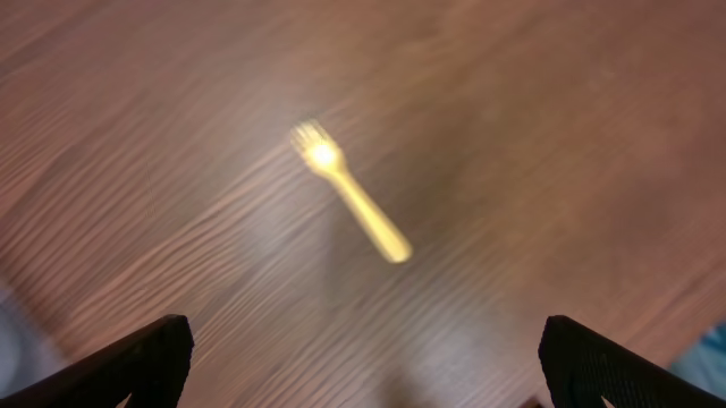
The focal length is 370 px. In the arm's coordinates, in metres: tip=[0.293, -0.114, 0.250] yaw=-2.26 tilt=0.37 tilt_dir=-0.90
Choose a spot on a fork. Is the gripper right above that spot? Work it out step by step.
Fork: at (313, 143)
Spot straight below the gripper: (340, 220)
Offset right in the image ≈ -0.024 m
Offset up in the image ≈ 0.073 m
Image right, in the arm's axes = (cos(yaw), sin(yaw)) = (cos(-2.26), sin(-2.26)) = (-0.636, -0.772)
Image up, in the arm's axes = (-sin(yaw), cos(yaw)) = (0.772, -0.636)
Move = offset right × image right + offset up × image up = -0.024 × (-0.636, -0.772) + 0.073 × (0.772, -0.636) = (0.072, -0.028) m
Goal = tip + move = (0.293, -0.114) + (0.072, -0.028) = (0.365, -0.142) m
Distance to move = √(0.072² + (-0.028)²) = 0.077 m
Lined up (within 0.02 m)? 0.077 ≥ 0.02, so no
